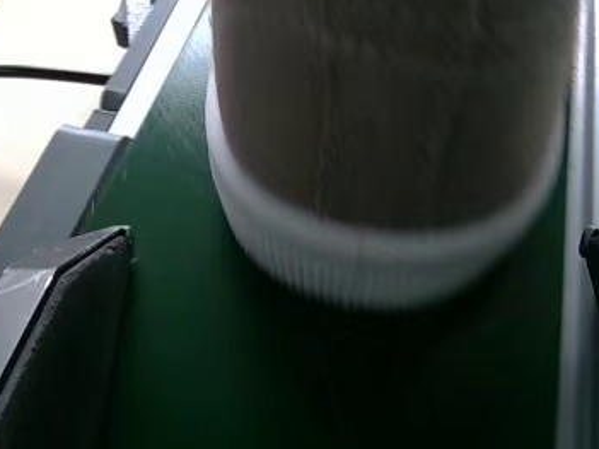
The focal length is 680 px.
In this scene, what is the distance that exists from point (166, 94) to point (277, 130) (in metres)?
0.059

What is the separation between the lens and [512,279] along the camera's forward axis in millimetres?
104

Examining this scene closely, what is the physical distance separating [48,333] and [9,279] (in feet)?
0.036

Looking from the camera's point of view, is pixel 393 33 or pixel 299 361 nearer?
pixel 393 33

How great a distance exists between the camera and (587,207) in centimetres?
11.2

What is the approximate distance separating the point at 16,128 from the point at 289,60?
171mm

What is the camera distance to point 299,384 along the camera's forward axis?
96 millimetres

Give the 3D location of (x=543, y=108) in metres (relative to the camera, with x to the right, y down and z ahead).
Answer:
(0.029, -0.014, 0.080)

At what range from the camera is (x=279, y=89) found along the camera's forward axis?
75 mm

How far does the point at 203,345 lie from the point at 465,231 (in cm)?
4.2

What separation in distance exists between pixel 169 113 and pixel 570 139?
74 mm

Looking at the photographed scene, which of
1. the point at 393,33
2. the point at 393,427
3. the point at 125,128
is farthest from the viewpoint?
the point at 125,128

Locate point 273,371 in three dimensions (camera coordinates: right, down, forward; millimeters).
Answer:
(-4, 21, 97)

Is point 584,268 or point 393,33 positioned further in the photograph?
point 584,268

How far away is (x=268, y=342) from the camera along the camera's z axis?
0.323 ft

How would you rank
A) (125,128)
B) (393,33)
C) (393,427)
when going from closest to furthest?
(393,33), (393,427), (125,128)

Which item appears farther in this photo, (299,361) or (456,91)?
(299,361)

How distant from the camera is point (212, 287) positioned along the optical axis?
106 mm

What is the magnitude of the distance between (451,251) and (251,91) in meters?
0.033

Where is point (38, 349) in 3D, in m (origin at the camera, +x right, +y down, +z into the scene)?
(-0.026, 0.012, 0.067)

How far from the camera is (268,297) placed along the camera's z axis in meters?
0.101

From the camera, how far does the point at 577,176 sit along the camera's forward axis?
0.116 meters

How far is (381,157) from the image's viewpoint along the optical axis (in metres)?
0.075
